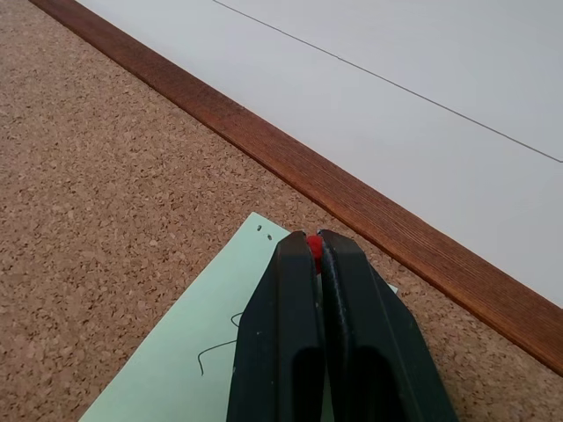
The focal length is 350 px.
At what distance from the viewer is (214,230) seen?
4.37 inches

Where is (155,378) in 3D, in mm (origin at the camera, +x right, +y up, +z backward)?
(-30, -41, -84)

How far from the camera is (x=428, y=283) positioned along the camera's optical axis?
103mm

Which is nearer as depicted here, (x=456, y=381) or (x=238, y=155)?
(x=456, y=381)

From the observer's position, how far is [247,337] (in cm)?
6.3

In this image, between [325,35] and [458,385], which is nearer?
[458,385]

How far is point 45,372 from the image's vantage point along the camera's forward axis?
83 mm

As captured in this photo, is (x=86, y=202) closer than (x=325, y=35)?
Yes

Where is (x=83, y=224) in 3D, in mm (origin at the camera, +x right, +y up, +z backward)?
(-62, -4, -109)

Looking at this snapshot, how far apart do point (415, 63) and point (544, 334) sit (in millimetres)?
171

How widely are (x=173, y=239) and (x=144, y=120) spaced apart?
0.202ft

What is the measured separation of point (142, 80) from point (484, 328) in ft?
0.539

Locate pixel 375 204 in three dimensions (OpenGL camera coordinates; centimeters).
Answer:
(3.4, 0.2, -12.0)

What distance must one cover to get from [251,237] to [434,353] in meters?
0.061

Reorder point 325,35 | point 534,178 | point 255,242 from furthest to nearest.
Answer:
point 325,35 > point 534,178 > point 255,242

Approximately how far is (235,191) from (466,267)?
0.078 metres

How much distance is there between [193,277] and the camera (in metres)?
0.101

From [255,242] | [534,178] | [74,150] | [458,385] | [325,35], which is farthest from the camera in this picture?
[325,35]

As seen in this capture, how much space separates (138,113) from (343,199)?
0.092m

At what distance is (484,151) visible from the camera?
16.7 centimetres

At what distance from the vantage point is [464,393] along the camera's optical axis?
0.279ft

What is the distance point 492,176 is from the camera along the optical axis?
0.516 feet

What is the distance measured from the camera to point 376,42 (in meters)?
0.222
